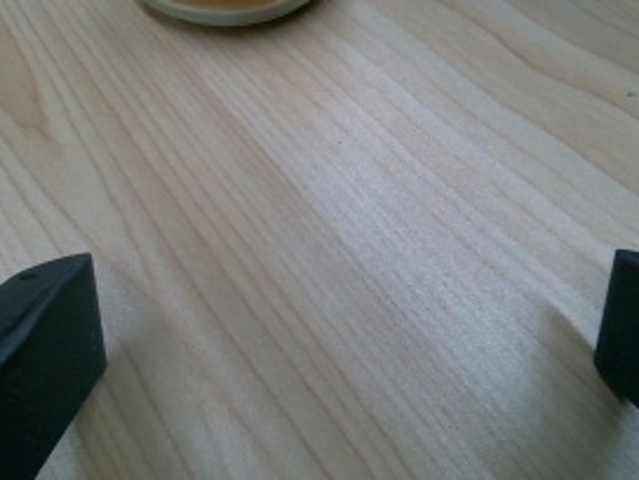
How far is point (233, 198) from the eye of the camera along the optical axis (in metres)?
0.03

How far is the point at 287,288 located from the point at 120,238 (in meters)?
0.01

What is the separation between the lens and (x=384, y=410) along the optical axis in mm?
25

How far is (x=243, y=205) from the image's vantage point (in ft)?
0.10

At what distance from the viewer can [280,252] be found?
0.03 m

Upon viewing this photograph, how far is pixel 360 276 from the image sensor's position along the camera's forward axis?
2.8 centimetres

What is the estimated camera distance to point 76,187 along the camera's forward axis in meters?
0.03

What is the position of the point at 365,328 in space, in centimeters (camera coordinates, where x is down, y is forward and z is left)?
(0.5, 2.7, -0.2)

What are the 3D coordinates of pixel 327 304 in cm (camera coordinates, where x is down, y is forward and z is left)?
(0.3, 2.8, 0.0)

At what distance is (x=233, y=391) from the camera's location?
26 millimetres

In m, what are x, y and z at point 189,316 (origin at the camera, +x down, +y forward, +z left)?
(0.004, 0.028, 0.007)

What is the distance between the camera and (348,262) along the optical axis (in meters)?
0.03

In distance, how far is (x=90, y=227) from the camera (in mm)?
30

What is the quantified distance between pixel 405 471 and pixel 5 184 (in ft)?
0.10
